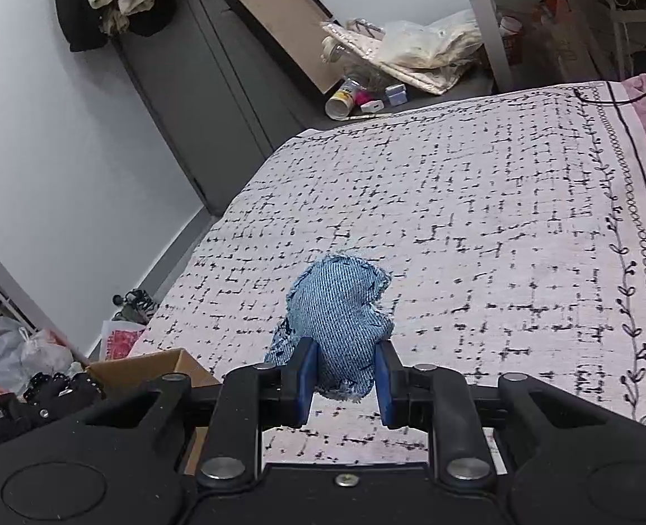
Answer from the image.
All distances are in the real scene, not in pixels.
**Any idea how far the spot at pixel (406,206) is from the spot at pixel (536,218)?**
17.7 centimetres

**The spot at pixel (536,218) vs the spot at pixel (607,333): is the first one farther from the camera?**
yes

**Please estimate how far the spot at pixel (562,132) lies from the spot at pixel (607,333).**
33.1 centimetres

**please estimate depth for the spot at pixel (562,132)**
48.1 centimetres

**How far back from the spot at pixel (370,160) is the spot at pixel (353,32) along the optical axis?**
25.5 centimetres

